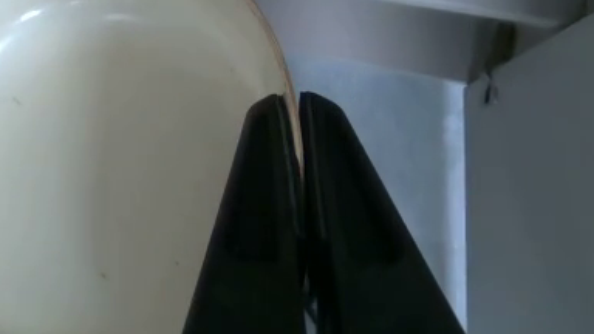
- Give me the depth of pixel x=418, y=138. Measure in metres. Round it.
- ~0.86 metres
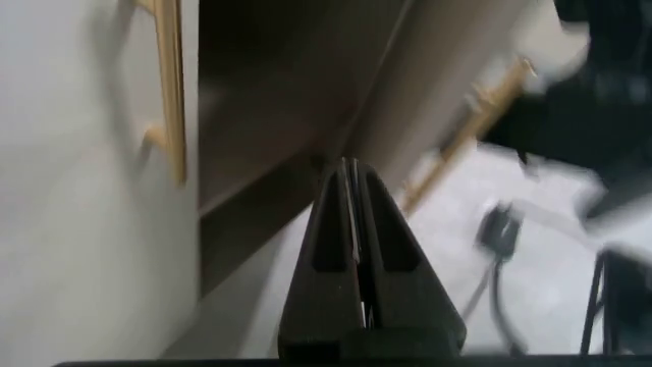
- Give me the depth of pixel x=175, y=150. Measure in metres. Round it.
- ~0.22 metres
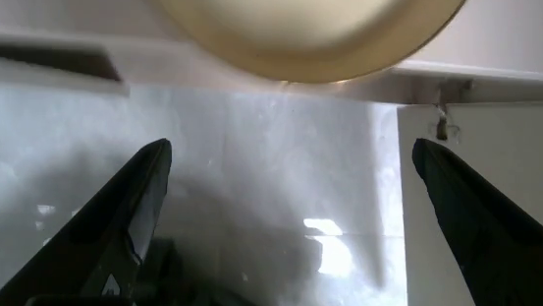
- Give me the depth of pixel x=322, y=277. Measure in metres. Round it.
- ~0.64 metres
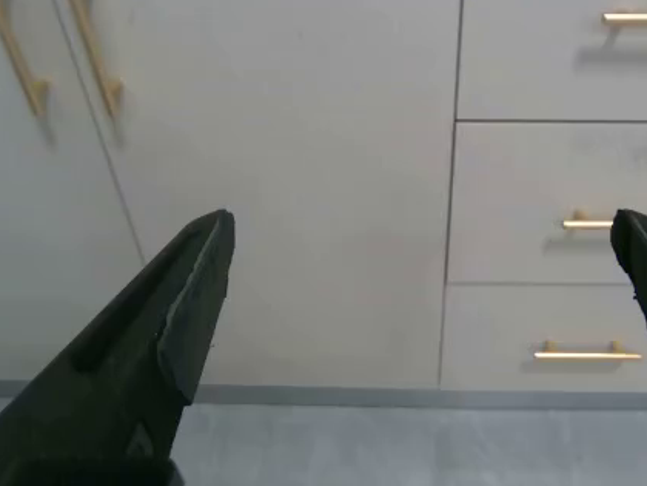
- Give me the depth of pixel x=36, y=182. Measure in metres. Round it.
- ~0.67 metres
